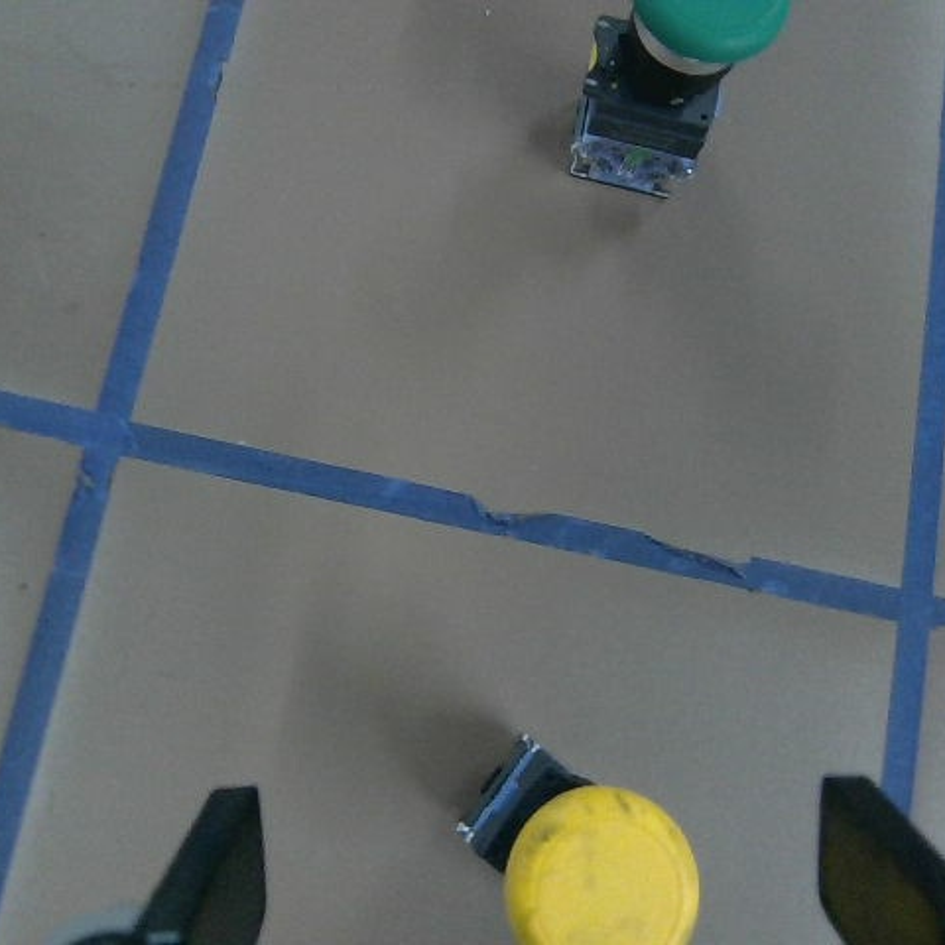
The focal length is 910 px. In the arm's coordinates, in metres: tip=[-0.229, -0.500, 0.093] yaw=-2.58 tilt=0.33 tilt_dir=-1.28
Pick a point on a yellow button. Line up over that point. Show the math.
Yellow button: at (601, 892)
Spot straight below the gripper: (484, 762)
Offset right in the image ≈ 0.017 m
Offset up in the image ≈ -0.020 m
Image right, in the arm's axes = (cos(yaw), sin(yaw)) = (cos(-2.58), sin(-2.58)) = (-0.846, -0.533)
Image up, in the arm's axes = (-sin(yaw), cos(yaw)) = (0.533, -0.846)
Move = offset right × image right + offset up × image up = 0.017 × (-0.846, -0.533) + (-0.020) × (0.533, -0.846) = (-0.025, 0.008) m
Target = tip + move = (-0.229, -0.500) + (-0.025, 0.008) = (-0.254, -0.492) m
Length of the move = √((-0.025)² + 0.008²) = 0.026 m
Lined up before moving (within 0.02 m)? 0.026 ≥ 0.02, so no
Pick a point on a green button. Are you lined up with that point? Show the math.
Green button: at (680, 60)
Spot straight below the gripper: (484, 762)
Offset right in the image ≈ 0.044 m
Offset up in the image ≈ 0.165 m
Image right, in the arm's axes = (cos(yaw), sin(yaw)) = (cos(-2.58), sin(-2.58)) = (-0.846, -0.533)
Image up, in the arm's axes = (-sin(yaw), cos(yaw)) = (0.533, -0.846)
Move = offset right × image right + offset up × image up = 0.044 × (-0.846, -0.533) + 0.165 × (0.533, -0.846) = (0.051, -0.163) m
Target = tip + move = (-0.229, -0.500) + (0.051, -0.163) = (-0.178, -0.663) m
Length of the move = √(0.051² + (-0.163)²) = 0.171 m
Lined up (within 0.02 m)? 0.171 ≥ 0.02, so no
